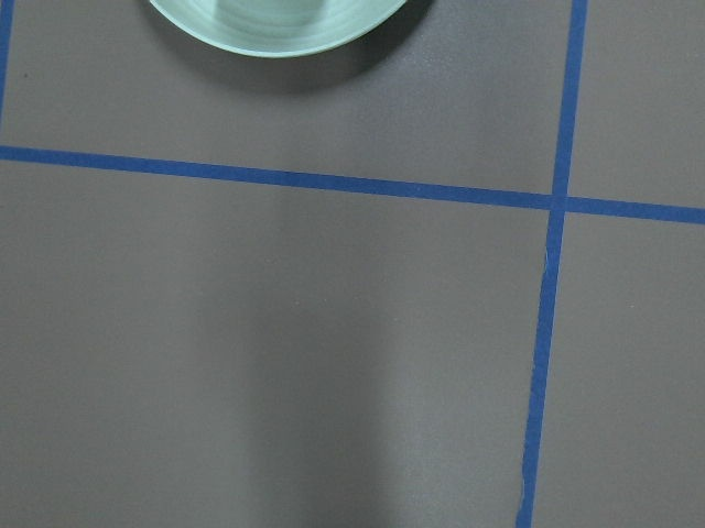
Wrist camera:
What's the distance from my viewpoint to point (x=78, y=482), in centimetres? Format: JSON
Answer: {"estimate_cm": 36.7}
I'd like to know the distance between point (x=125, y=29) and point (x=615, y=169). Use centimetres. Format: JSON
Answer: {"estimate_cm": 35.4}
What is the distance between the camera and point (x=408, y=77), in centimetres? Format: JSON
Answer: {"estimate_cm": 34.7}
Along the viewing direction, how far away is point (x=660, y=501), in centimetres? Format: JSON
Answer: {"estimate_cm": 33.4}
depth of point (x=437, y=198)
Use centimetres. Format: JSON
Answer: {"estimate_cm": 34.6}
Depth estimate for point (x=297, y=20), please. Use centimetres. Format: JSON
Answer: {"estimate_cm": 34.3}
